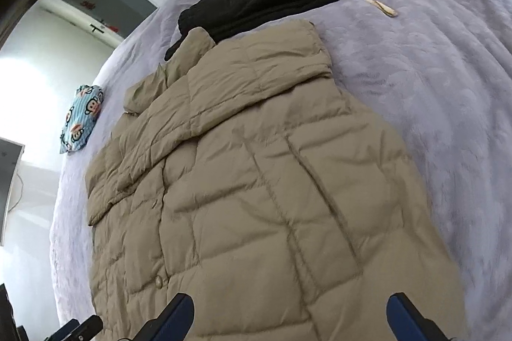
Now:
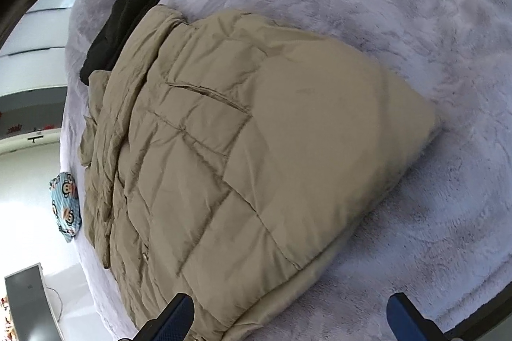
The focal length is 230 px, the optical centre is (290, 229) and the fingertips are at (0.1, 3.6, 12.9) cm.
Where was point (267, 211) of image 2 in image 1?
out of view
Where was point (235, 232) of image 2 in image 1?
out of view
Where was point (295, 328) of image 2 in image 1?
out of view
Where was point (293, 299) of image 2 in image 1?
out of view
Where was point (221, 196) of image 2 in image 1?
[298, 319]
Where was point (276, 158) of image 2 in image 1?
[363, 325]
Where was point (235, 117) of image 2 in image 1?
[349, 266]
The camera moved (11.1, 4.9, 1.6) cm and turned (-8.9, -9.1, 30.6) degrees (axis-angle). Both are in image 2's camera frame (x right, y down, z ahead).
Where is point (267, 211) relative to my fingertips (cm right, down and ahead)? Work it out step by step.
Same point in image 1: out of view, so can't triangulate
Estimated depth ≈ 13.9 cm
Right of the camera = (x − centre x) × depth / focal length = (267 − 290) × 13.9 / 230 = -1.4 cm
Down from the camera = (y − centre y) × depth / focal length = (211 − 229) × 13.9 / 230 = -1.1 cm
Offset = (right, down, depth) − fingertips = (-1.4, -1.1, 13.9) − (0.1, 3.6, 12.9) = (-1.5, -4.7, 1.0) cm
Is that point where the fingertips would close? no
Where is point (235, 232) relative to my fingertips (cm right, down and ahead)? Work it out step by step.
Same point in image 1: out of view, so can't triangulate
Estimated depth ≈ 15.5 cm
Right of the camera = (x − centre x) × depth / focal length = (235 − 290) × 15.5 / 230 = -3.7 cm
Down from the camera = (y − centre y) × depth / focal length = (232 − 229) × 15.5 / 230 = 0.2 cm
Offset = (right, down, depth) − fingertips = (-3.7, 0.2, 15.5) − (0.1, 3.6, 12.9) = (-3.8, -3.4, 2.6) cm
Is that point where the fingertips would close? no
